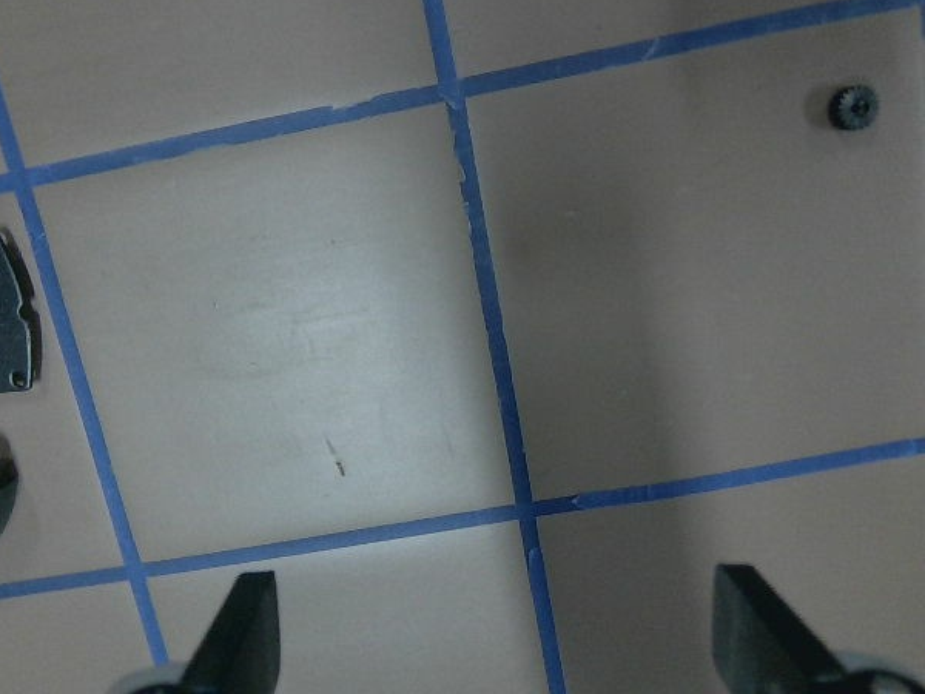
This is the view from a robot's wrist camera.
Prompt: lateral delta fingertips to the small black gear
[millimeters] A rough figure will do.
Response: Right: 199 millimeters

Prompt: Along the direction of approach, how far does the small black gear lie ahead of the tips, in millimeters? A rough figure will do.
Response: 222 millimeters

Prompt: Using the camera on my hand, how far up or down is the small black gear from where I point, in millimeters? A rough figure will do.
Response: Up: 147 millimeters

